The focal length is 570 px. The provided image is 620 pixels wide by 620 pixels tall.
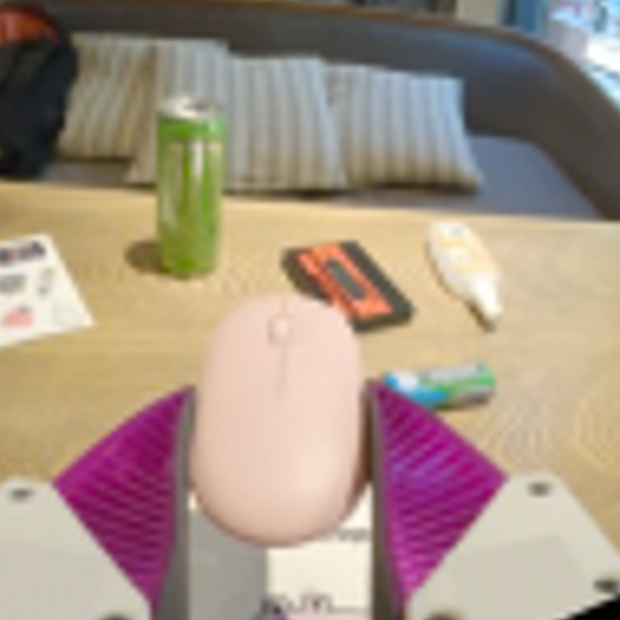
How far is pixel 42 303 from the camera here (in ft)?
1.463

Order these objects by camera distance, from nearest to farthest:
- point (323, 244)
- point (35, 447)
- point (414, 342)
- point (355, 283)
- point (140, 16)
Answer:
1. point (35, 447)
2. point (414, 342)
3. point (355, 283)
4. point (323, 244)
5. point (140, 16)

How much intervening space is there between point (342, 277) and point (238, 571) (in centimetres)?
29.0

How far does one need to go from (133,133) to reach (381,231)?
78.8cm

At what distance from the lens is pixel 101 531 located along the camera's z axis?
0.093 metres

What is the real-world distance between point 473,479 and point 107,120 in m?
1.257

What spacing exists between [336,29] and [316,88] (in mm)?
252

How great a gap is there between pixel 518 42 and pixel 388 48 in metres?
0.395

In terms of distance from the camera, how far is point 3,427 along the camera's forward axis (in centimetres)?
33.8

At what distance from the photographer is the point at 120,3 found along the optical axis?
4.504ft

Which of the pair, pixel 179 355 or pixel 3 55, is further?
pixel 3 55

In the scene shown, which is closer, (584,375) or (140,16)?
(584,375)

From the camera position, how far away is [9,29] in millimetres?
1277

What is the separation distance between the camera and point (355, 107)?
1282 millimetres

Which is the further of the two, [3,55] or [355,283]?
[3,55]

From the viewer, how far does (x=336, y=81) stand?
1.341 metres

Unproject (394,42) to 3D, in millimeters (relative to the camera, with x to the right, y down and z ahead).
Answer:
(242, -714, 1420)

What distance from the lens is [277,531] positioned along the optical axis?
0.125 m

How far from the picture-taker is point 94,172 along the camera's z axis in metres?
1.131

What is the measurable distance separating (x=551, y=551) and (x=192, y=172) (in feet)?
1.366

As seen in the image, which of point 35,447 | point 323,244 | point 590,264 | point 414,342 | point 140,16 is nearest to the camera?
point 35,447

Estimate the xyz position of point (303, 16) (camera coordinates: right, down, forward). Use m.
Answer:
(-0.010, -0.784, 1.397)

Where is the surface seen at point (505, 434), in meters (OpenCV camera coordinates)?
(0.141, 0.096, 0.394)
